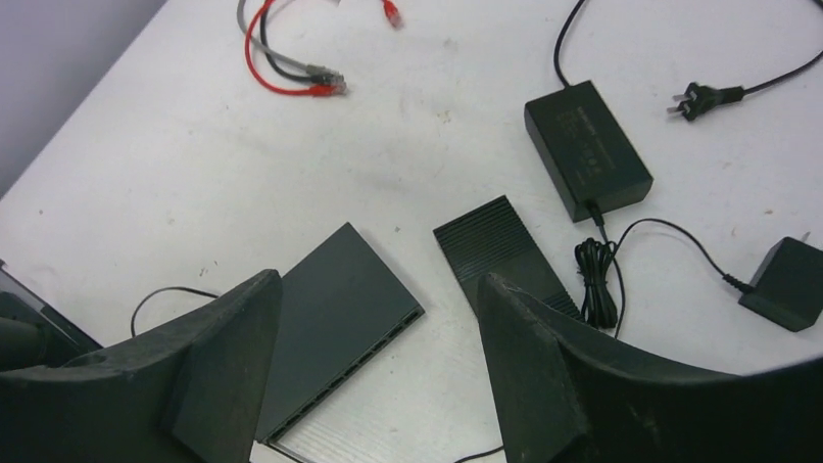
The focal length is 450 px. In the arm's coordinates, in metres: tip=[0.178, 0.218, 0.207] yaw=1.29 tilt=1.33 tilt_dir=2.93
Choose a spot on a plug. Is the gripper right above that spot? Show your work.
Plug: at (700, 97)
Going straight down, the gripper lands at: (460, 366)
Error right in the picture ~ 0.210 m
Error up in the picture ~ 0.195 m
Picture right, in the arm's axes = (cos(yaw), sin(yaw)) = (cos(1.29), sin(1.29)) = (0.277, 0.961)
Picture up, in the arm's axes = (-sin(yaw), cos(yaw)) = (-0.961, 0.277)
Move = error right * picture right + error up * picture up = 0.210 * (0.277, 0.961) + 0.195 * (-0.961, 0.277) = (-0.129, 0.256) m
Target = tip + move = (0.178, 0.218) + (-0.129, 0.256) = (0.049, 0.474) m
Distance to move = sqrt((-0.129)**2 + 0.256**2) = 0.287 m
Lined up (within 0.02 m)? 0.287 >= 0.02, so no
